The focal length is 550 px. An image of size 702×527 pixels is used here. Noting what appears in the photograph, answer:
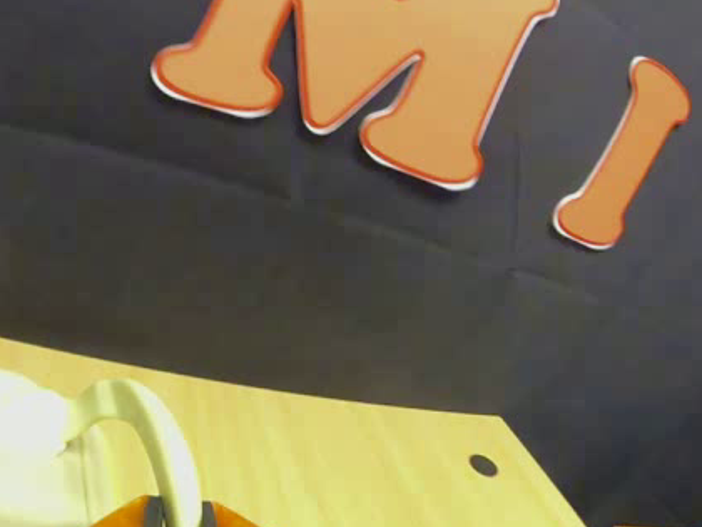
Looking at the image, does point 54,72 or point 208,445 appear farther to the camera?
point 208,445

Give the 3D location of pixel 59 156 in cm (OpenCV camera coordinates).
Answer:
(-29.4, -13.0, 48.1)

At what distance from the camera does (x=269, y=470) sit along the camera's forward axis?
63.8cm

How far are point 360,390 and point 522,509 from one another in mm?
378

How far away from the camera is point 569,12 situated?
0.541 m

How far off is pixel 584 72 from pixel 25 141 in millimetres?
650

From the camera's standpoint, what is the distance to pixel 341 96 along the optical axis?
0.521 m

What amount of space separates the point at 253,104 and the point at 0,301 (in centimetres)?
41.3

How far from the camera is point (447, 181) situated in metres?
0.604

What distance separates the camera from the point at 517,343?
78.2 cm

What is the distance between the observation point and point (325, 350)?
0.729 meters

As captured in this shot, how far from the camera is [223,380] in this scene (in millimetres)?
729

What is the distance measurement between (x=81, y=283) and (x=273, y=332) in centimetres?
25.7

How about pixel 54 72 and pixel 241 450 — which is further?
pixel 241 450

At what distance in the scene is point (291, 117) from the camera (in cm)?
52.5

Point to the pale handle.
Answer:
(151, 449)

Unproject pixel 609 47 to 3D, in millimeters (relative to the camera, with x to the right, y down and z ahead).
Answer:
(354, -299, 579)

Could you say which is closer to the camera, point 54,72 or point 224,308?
point 54,72
